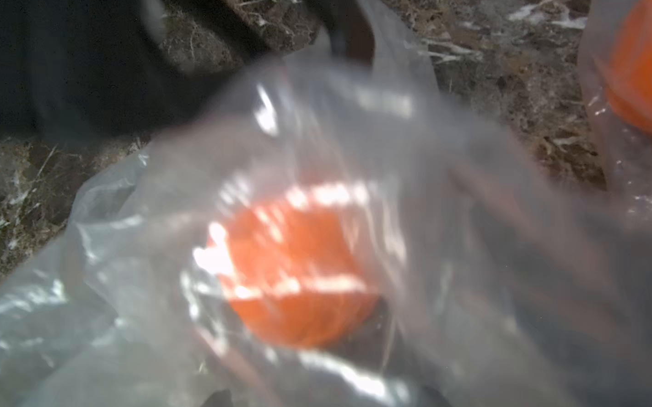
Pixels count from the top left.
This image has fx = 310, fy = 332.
Not the pixel distance, the real one: how far is the point at (593, 165) from the point at (431, 44)?
=> 11.6 cm
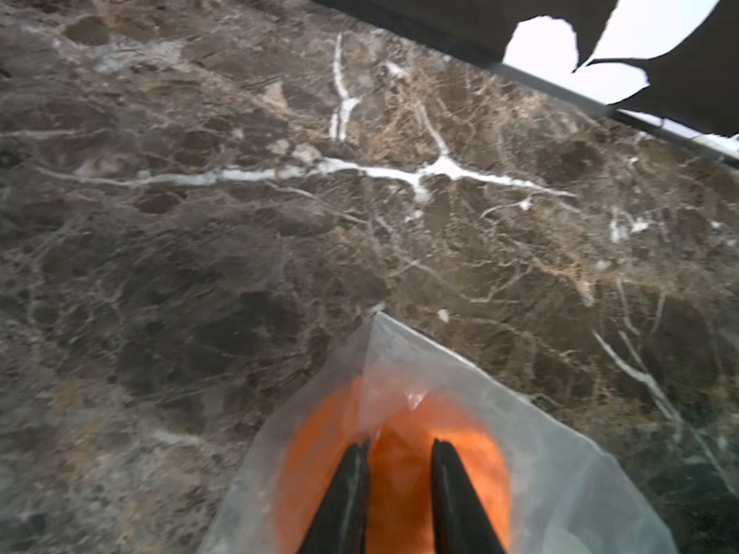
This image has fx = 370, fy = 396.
Not the pixel distance, the real one: how far is the zip-top bag @ (588, 500) from the point at (470, 184)?
=> 17.4 cm
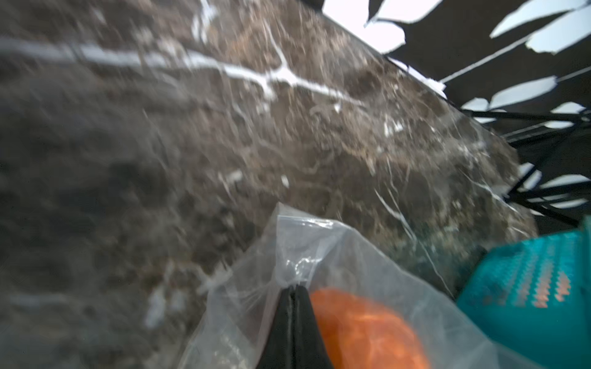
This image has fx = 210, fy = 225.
Not the pixel distance, the real one: how far is the point at (384, 40) from the point at (274, 301)?
=> 34.1 cm
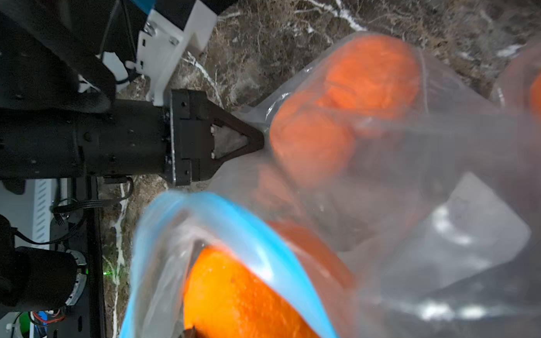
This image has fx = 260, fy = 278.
Not the pixel distance, the real one: how far is the point at (108, 290) from the orange @ (259, 335)?
=> 30.1 cm
